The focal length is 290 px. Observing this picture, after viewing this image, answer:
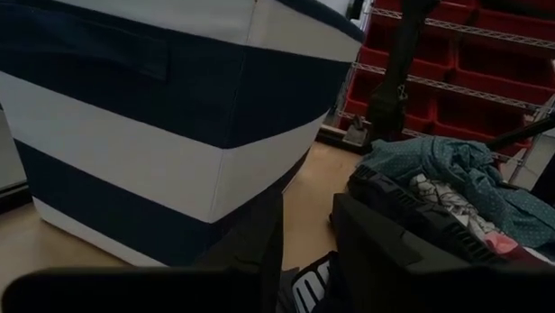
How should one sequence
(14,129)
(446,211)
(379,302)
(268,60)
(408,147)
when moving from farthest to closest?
1. (408,147)
2. (446,211)
3. (14,129)
4. (268,60)
5. (379,302)

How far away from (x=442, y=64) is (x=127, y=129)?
7.217 ft

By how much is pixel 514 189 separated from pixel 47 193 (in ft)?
2.258

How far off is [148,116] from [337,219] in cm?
15.1

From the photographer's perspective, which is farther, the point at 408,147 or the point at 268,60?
the point at 408,147

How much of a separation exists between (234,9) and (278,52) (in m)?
0.039

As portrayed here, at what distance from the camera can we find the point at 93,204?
26.4 cm

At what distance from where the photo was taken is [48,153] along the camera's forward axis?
0.254 meters

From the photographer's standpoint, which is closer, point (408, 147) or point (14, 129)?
point (14, 129)

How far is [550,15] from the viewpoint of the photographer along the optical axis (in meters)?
1.588

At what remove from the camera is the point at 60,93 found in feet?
0.713

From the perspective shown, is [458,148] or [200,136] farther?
[458,148]

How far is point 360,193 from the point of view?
1.582 feet

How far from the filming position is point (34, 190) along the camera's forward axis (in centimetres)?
29.0

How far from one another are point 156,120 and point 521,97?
2.209 meters

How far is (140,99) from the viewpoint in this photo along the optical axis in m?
0.192

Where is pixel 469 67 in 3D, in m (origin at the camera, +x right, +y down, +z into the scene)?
(1.282, -0.595, 1.901)

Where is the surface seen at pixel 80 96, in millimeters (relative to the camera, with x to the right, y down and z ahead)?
(-142, -43, 211)

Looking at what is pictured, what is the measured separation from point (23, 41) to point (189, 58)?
0.094 m

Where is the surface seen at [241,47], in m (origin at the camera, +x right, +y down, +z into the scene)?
(-0.019, -0.058, 0.156)

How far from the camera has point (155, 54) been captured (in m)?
0.173

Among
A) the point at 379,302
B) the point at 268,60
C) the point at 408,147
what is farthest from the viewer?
the point at 408,147

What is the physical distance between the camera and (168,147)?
20.1cm
